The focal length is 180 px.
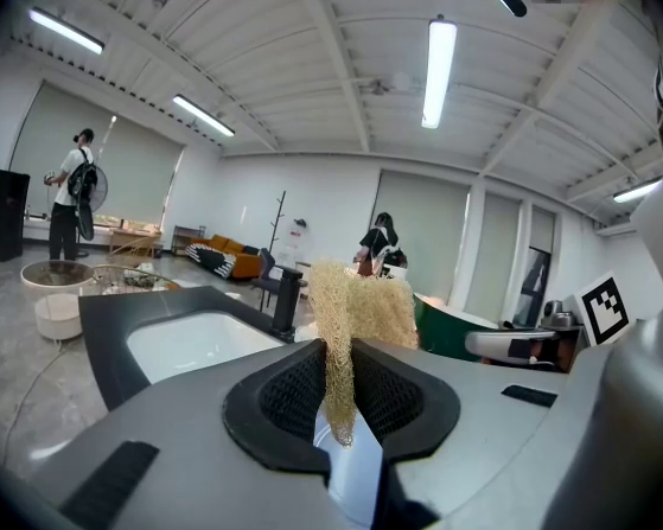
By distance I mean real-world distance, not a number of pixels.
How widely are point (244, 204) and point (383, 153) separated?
2943 millimetres

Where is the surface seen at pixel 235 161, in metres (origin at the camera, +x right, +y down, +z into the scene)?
(-2.362, -2.490, 3.678)

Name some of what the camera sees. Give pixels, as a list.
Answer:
- scrubber [357, 315]

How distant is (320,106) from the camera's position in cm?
195.9

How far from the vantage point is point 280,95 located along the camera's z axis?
71.44 inches

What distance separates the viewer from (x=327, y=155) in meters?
3.03

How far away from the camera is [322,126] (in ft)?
7.98

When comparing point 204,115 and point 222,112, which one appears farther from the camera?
point 222,112

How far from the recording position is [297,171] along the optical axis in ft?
10.45

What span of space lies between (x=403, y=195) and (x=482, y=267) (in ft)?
5.78

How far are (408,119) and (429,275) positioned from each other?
2337mm

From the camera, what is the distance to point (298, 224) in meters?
3.02

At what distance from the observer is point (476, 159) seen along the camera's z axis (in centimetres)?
209.6

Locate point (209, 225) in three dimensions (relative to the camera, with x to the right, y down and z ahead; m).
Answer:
(-3.035, -0.933, 3.898)

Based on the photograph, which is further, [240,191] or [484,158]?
[240,191]

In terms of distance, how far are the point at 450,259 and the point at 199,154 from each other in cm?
555.4

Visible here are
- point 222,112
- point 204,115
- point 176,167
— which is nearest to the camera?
point 204,115

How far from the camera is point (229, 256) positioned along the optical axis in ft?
9.45
